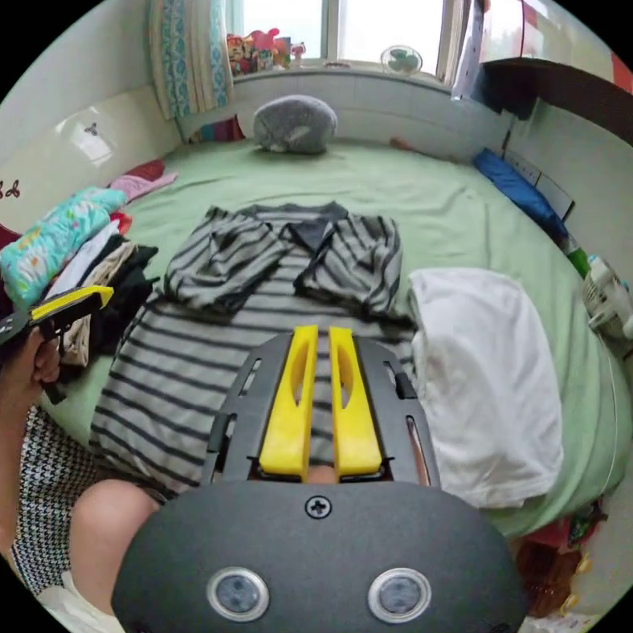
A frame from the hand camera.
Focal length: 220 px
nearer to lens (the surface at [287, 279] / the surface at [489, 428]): The surface at [489, 428]
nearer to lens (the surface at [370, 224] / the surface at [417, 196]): The surface at [370, 224]
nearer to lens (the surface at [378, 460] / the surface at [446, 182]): The surface at [378, 460]
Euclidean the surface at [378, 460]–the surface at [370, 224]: 0.47m
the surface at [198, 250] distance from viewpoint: 0.44m
